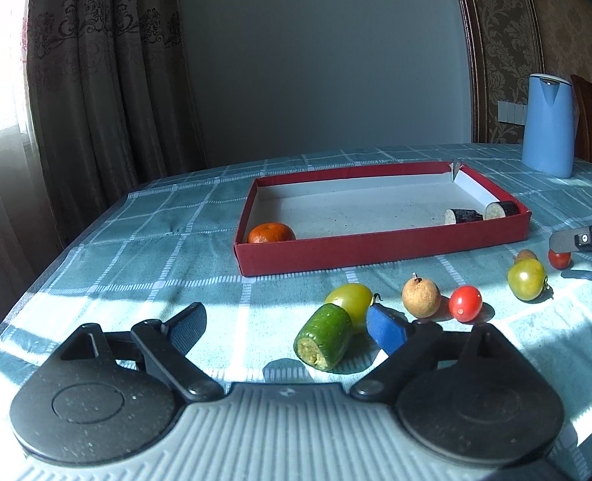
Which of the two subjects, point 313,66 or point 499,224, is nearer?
point 499,224

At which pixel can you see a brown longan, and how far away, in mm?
[421,294], 177 mm

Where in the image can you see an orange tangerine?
[271,233]

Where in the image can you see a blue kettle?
(548, 125)

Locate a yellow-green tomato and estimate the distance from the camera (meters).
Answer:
(352, 300), 0.171 meters

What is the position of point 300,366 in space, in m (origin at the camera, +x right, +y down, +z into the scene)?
(0.003, 0.076, 0.160)

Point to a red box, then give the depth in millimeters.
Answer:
(382, 249), 236 millimeters

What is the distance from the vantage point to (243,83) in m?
1.099

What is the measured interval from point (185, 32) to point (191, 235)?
122.2 cm

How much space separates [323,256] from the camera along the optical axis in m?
0.239

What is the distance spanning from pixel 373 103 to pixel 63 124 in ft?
3.726

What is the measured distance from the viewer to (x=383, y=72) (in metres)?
0.983

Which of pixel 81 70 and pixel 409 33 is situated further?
pixel 409 33

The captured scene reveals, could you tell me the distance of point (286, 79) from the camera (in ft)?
3.501

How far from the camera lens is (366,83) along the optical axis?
3.354 feet

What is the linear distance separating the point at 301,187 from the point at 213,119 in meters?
1.011

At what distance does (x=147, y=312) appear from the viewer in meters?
0.213

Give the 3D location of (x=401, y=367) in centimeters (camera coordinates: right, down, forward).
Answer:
(2.9, 3.5, 6.9)

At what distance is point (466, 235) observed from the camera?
0.231 meters

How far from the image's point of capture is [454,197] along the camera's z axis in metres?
0.350

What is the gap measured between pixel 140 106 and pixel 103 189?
322mm

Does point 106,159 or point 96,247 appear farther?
point 106,159
